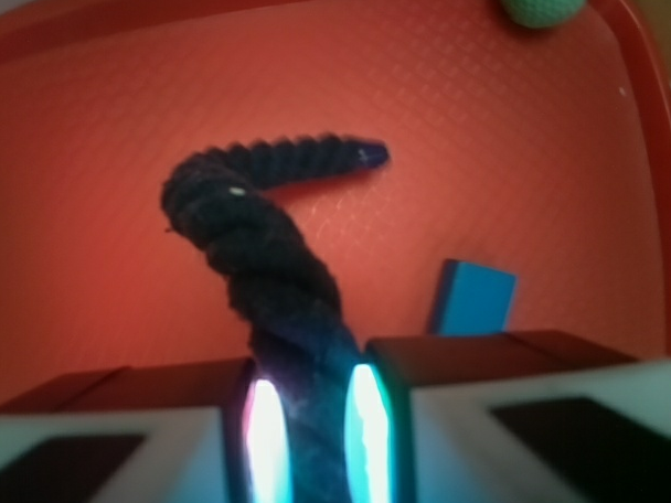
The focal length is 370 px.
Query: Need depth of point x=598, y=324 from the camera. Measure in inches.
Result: 7.1 inches
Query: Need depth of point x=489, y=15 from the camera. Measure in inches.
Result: 6.8 inches
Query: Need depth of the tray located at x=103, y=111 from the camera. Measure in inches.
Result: 6.1 inches
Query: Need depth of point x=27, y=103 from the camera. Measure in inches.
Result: 5.9 inches
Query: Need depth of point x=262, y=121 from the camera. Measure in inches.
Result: 6.4 inches
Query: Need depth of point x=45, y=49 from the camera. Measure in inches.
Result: 5.9 inches
